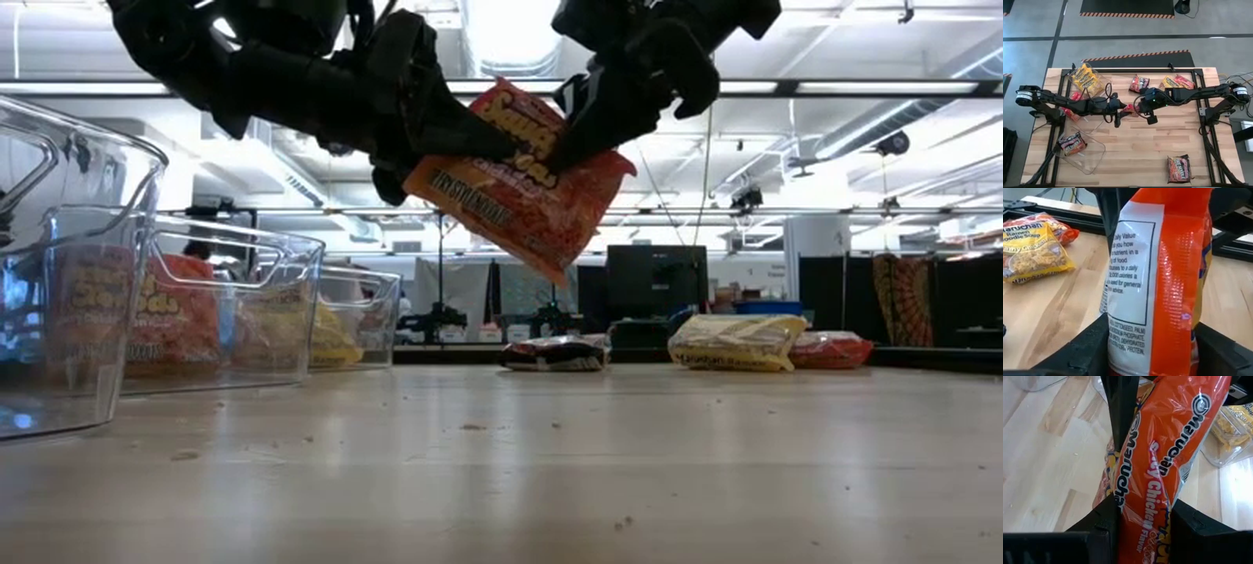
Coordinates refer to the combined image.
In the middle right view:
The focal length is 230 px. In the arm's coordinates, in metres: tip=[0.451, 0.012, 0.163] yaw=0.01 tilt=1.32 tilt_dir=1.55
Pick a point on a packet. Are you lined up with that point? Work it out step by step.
Packet: at (1162, 275)
Spot straight below the gripper: (1146, 323)
Gap right in the picture ≈ -0.003 m
Gap up in the picture ≈ -0.016 m (measured in the arm's xy plane; from this camera angle, the point appears above the landing spot)
Picture right, in the arm's axes = (cos(yaw), sin(yaw)) = (cos(0.01), sin(0.01)) = (1.000, 0.010)
Picture up, in the arm's axes = (-sin(yaw), cos(yaw)) = (-0.010, 1.000)
Move = gap right × picture right + gap up × picture up = -0.003 × (1.000, 0.010) + (-0.016) × (-0.010, 1.000) = (-0.003, -0.016) m
Target = tip + move = (0.451, 0.012) + (-0.003, -0.016) = (0.448, -0.004) m
Distance to move = √((-0.003)² + (-0.016)²) = 0.016 m
Lined up (within 0.02 m)? 0.016 < 0.02, so yes
